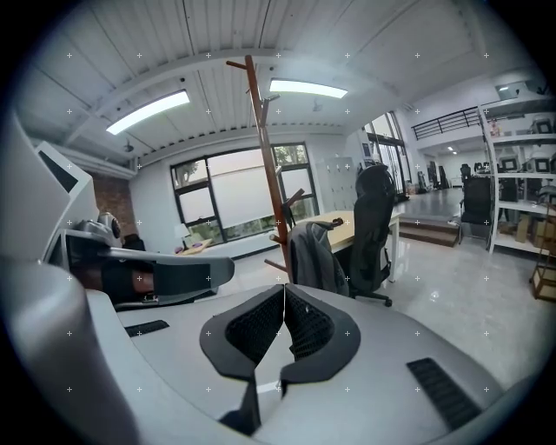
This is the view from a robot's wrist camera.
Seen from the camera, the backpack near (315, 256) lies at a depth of 0.28 metres.
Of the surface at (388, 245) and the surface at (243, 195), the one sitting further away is the surface at (243, 195).
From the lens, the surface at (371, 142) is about 3.58 metres away.
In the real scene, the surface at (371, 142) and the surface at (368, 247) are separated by 4.73 metres, point to point.
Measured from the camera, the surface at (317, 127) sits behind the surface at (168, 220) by 0.55 metres.
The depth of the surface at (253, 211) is 3.13 metres.
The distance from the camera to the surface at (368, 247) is 0.70 metres.
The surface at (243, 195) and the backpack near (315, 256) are 3.00 metres apart.
